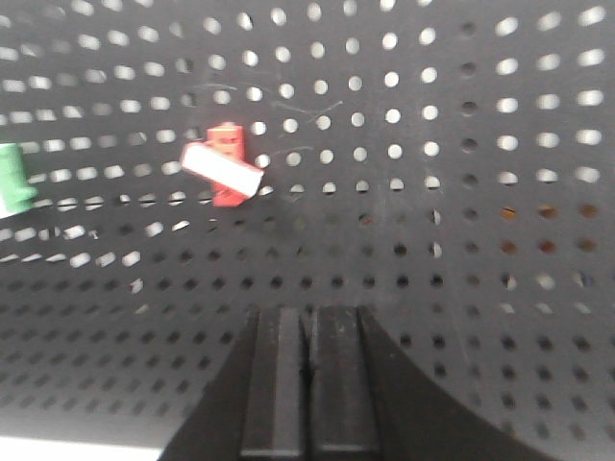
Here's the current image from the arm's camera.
Between the point at (188, 228) and the red switch at (222, 166), what's the distance? (Unit: cm)
Answer:
roughly 4.7 centimetres
In this image, is the red switch at (222, 166) over 9 centimetres away from the camera?
Answer:
yes
The point at (325, 180) is how far from the camera? (Unit: cm)
Answer:
It's about 22.7 centimetres away.
The point at (188, 228) or the point at (513, 175), farther from camera?
Answer:
The point at (188, 228) is the more distant one.
How far off is the point at (443, 254) from whoever took this picture? (Unit: cm)
Answer:
22.7 centimetres.
Can you tell how far the point at (127, 367) is from the camera? (Unit: cm)
Answer:
Roughly 28.1 centimetres from the viewpoint.
Give me the depth of the point at (377, 285). (Unit: cm)
Answer:
Close to 23.6 centimetres.
